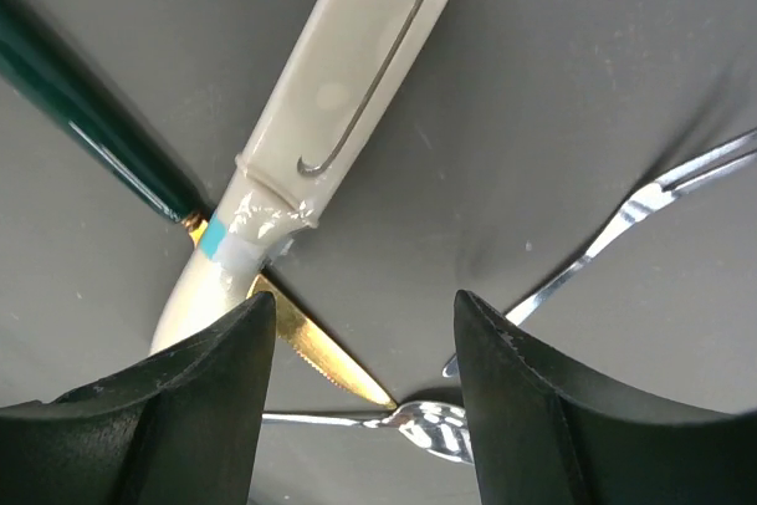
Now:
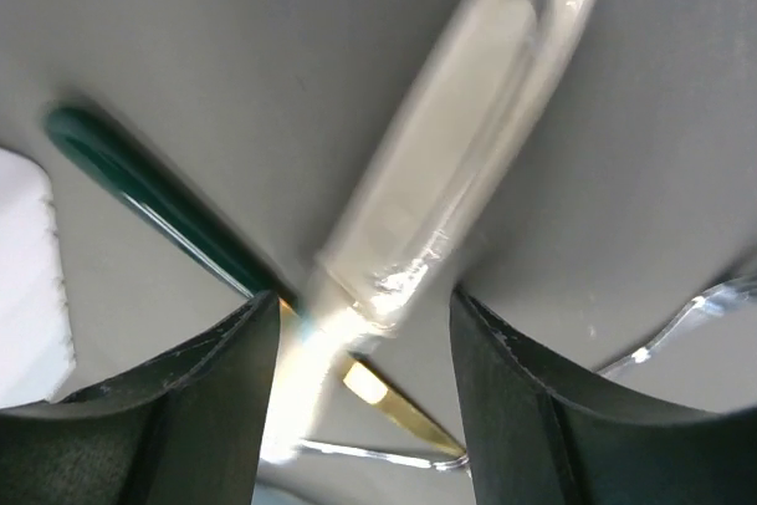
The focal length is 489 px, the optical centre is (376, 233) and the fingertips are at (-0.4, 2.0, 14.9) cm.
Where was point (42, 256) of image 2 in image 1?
out of view
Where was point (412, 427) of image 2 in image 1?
[339, 377]
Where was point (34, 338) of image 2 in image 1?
out of view
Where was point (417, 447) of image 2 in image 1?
[343, 402]
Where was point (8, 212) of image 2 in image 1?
out of view
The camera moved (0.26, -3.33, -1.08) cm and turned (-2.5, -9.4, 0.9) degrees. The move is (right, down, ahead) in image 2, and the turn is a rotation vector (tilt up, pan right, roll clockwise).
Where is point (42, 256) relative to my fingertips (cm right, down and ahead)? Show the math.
Match in image 1: out of view, so can't triangulate
Depth by eye ~ 17.2 cm
Right of the camera ~ -11.9 cm
Down from the camera ~ 0.8 cm
Offset = (right, down, depth) - fingertips = (-11.9, 0.8, 17.2) - (-0.4, 2.0, 14.9) = (-11.5, -1.2, 2.3) cm
Would the fingertips close on that exact spot? no
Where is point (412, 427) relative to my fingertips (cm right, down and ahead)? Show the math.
Match in image 1: (339, 377)
Lens distortion: small
Without the rotation = (339, 377) rotated by (2.5, 9.4, -0.9) degrees = (421, 354)
Parallax in y = 354 - 427 = -73 px
Pixels from centre = 354 - 233 = 121 px
Depth = (focal length * move down - pixels from centre * move ahead) / parallax = (489 * (-3.33) - 121 * (-1.08)) / (-73) = (-1628.37 - (-130.68)) / (-73) = -1497.69 / (-73) = 20.5 cm
Right of the camera = (x - centre x) * depth / focal length = (412 - 376) * 20.5 / 489 = 1.5 cm
Down from the camera = (y - centre y) * depth / focal length = (427 - 233) * 20.5 / 489 = 8.1 cm
Offset = (right, down, depth) - fingertips = (1.5, 8.1, 20.5) - (-0.4, 2.0, 14.9) = (1.9, 6.1, 5.6) cm
Would the fingertips close on that exact spot? no
